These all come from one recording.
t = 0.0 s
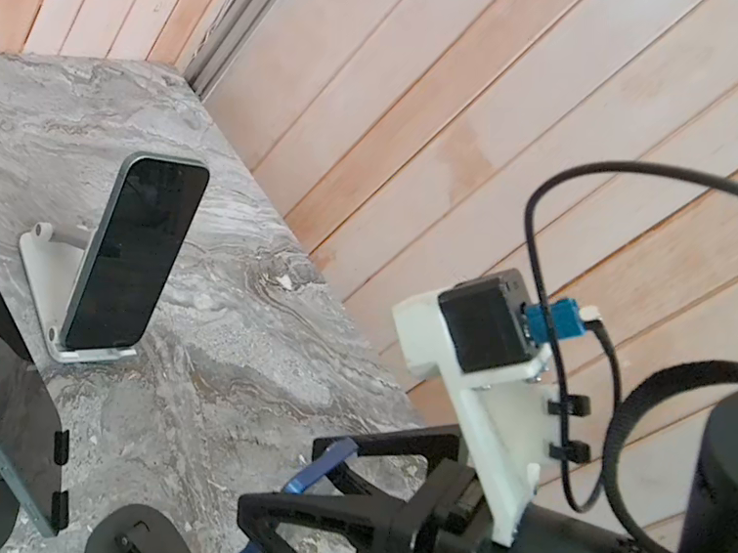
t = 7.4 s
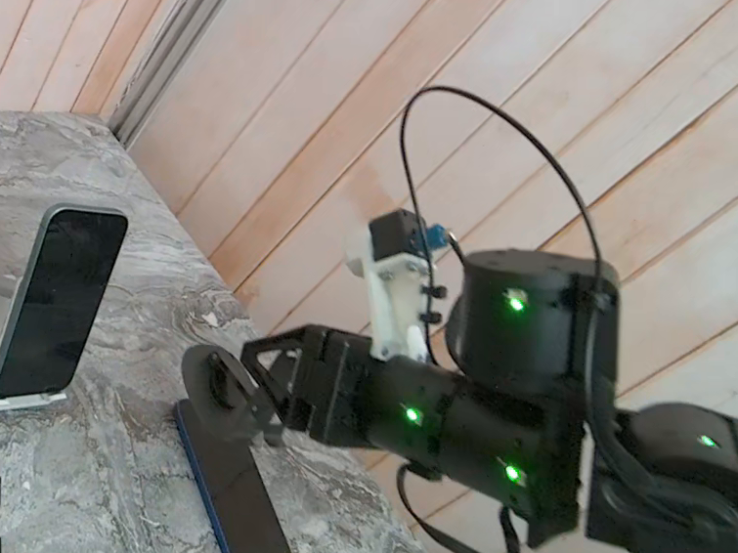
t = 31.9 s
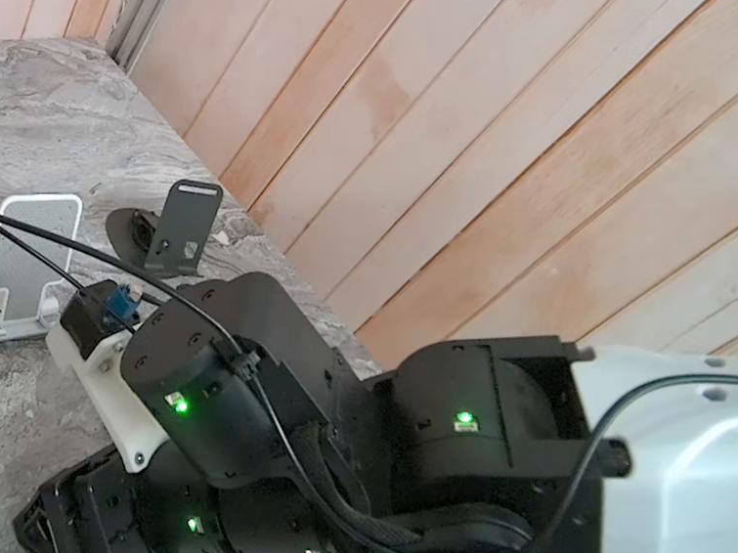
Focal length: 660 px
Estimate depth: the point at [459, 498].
0.259 m
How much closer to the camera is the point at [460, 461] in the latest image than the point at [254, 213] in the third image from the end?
0.485 m
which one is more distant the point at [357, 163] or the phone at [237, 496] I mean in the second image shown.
the point at [357, 163]
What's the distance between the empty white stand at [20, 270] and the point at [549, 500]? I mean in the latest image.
0.337 m
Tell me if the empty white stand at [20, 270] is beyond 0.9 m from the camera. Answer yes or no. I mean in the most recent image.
no
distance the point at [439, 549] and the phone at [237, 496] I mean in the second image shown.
0.318 m
